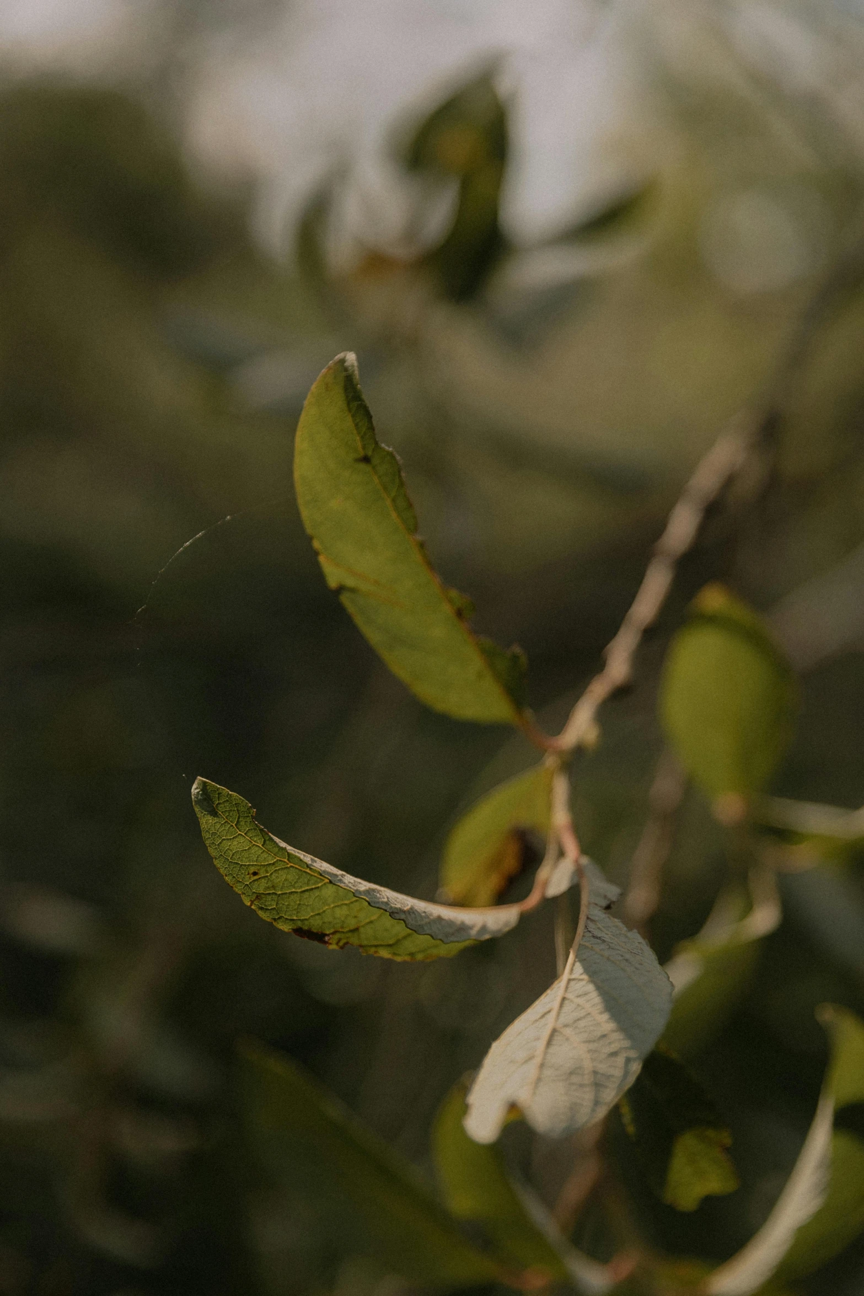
Compare the depth of the small green leaflet seen at (390, 560) and the white-green leaf underside seen at (332, 890); which is closer to the camera? Format: JSON
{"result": "white-green leaf underside"}
The small green leaflet seen at (390, 560) from the white-green leaf underside seen at (332, 890), distance, in centimetres? Round it. Format: JSON
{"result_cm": 5}
